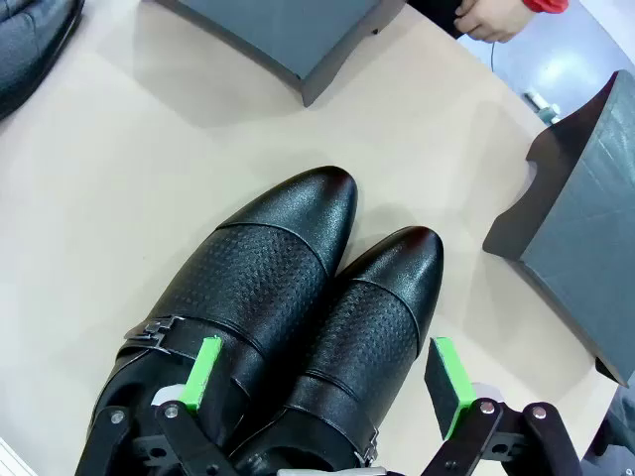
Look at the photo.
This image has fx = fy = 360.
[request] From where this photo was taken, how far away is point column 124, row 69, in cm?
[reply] 26.1
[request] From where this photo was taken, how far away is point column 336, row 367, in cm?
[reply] 18.4
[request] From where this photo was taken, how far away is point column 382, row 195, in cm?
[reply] 28.1
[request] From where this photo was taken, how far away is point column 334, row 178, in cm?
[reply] 23.7
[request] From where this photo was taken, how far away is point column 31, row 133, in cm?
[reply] 23.8
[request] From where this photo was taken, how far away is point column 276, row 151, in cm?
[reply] 27.2
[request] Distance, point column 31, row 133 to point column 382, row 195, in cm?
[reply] 31.8
